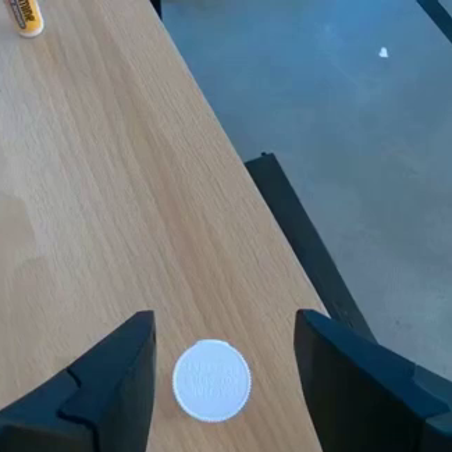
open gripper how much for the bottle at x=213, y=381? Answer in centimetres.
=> 2.6cm or so.
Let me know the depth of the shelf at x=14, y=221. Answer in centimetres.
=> Roughly 23.0cm from the viewpoint.
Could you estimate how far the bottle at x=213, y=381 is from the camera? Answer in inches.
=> Its depth is about 5.8in.
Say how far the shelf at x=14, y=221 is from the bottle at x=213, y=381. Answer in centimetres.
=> Around 14.0cm.
